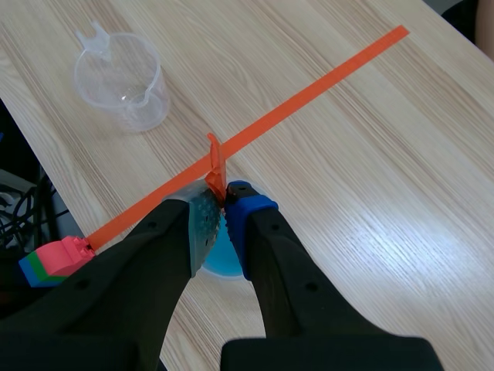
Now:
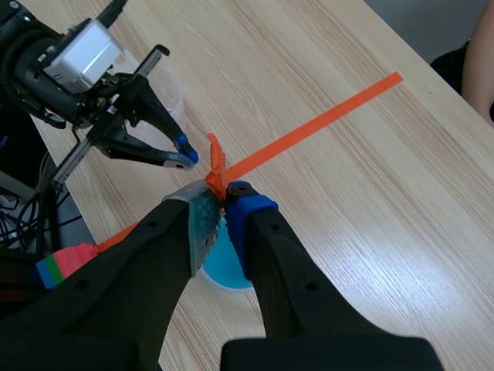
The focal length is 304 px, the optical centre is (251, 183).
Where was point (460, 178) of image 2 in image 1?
[478, 139]
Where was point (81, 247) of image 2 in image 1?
[66, 241]
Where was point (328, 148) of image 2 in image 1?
[328, 115]
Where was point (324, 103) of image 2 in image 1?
[322, 66]
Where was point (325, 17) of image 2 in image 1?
out of view
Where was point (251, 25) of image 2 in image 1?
out of view
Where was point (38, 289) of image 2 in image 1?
[21, 289]
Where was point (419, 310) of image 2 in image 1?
[437, 285]
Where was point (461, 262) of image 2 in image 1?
[482, 230]
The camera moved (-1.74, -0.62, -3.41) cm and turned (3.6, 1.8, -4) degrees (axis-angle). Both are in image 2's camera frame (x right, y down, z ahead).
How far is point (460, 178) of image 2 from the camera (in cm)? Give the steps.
Same point in image 1: (478, 139)
Lens distortion: small
With the camera's turn undone = (478, 139) rotated by (-3.6, -1.8, 4) degrees = (464, 174)
Parallax in x = 464 - 460 = 4 px, too small to triangulate
Depth by eye ~ 45.5 cm
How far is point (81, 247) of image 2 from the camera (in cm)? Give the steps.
Same point in image 1: (66, 241)
Lens distortion: small
With the camera's turn undone = (66, 241) rotated by (-3.6, -1.8, 4) degrees = (46, 249)
Parallax in x = 46 - 81 = -35 px
Pixels from centre = 46 - 251 = -205 px
Depth = (focal length * move right - pixels from centre * move ahead) / parallax = (304 * (-1.74) - (-205) * (-3.41)) / (-35) = (-528.96 - 699.05) / (-35) = -1228.01 / (-35) = 35.1 cm
